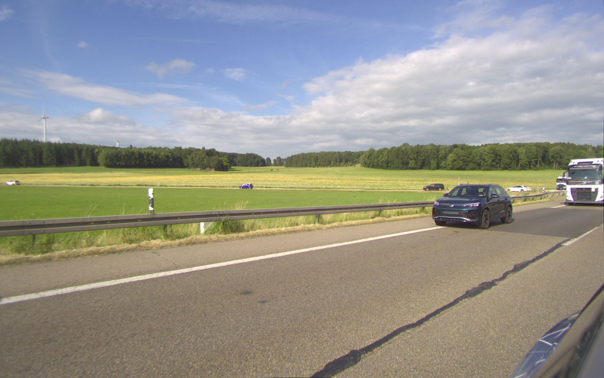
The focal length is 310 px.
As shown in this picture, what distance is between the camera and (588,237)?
9122mm

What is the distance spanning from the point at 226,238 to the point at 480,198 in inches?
362

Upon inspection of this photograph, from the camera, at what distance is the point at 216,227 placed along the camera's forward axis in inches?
372

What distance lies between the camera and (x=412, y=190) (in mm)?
79253

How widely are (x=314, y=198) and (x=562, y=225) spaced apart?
43598 millimetres

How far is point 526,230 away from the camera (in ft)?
35.3

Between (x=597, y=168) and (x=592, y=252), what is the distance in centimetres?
2558

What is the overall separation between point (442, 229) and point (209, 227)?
8029mm

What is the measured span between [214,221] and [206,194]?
198 feet

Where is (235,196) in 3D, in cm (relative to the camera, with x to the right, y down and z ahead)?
(-1243, 203, 6163)

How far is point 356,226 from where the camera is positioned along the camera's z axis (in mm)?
11677

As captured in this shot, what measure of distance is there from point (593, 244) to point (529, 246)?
1.88 meters

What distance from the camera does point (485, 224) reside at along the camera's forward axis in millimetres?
11316

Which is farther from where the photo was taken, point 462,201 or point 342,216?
point 342,216

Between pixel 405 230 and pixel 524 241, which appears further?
pixel 405 230

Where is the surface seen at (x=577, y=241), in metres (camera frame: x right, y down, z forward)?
(7.67, 1.47, 8.58)

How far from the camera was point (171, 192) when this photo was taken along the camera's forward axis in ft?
235

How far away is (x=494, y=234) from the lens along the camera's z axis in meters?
9.77

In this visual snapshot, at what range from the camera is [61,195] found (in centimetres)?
6081

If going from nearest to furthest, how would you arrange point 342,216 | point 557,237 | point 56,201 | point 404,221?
point 557,237
point 404,221
point 342,216
point 56,201

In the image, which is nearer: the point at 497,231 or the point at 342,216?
the point at 497,231

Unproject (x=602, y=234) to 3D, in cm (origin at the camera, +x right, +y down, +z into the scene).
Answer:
(952, 149, 977)

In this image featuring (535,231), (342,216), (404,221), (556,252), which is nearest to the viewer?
(556,252)
